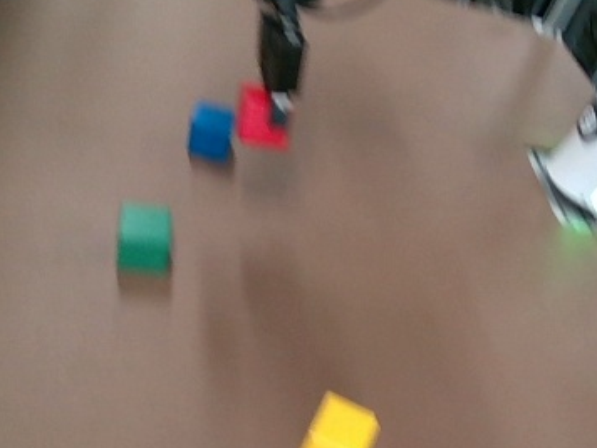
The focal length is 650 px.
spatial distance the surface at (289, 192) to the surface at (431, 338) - 279 mm
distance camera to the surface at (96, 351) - 627 mm
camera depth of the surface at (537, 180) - 1072 mm
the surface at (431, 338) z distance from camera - 741 mm
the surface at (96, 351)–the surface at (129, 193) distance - 237 mm
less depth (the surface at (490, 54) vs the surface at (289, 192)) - the surface at (289, 192)
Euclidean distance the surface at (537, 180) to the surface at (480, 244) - 248 mm
